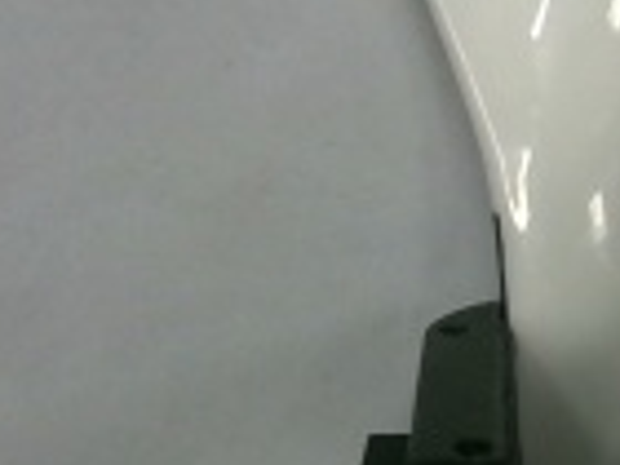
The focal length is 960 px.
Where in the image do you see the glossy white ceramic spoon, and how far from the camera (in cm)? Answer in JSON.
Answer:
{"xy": [591, 50], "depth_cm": 9.0}

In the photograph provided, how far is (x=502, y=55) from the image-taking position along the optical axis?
0.093m

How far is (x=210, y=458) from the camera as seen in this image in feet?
0.367

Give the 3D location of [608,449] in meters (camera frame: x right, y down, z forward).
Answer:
(0.029, 0.021, 0.088)

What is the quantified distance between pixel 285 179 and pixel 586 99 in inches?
1.43

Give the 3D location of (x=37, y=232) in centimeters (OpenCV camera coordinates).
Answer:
(-2.9, 0.0, 11.5)

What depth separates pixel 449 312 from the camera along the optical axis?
0.108m

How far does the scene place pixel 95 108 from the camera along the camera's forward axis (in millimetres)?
115

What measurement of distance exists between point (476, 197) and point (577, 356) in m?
0.025

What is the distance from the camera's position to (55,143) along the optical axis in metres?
0.115

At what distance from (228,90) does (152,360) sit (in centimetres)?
3.2

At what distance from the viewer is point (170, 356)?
113 millimetres

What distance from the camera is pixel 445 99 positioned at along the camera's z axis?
10.6cm

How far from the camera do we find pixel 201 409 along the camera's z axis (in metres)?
0.112
